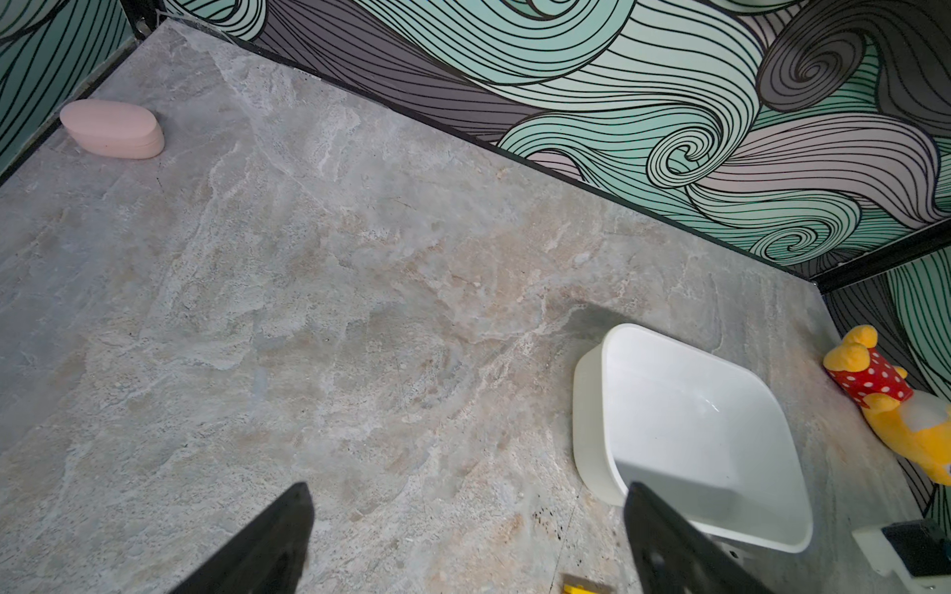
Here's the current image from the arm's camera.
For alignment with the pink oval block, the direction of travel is left.
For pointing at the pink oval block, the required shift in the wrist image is up.
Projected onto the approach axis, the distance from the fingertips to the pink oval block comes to 24.9 cm.
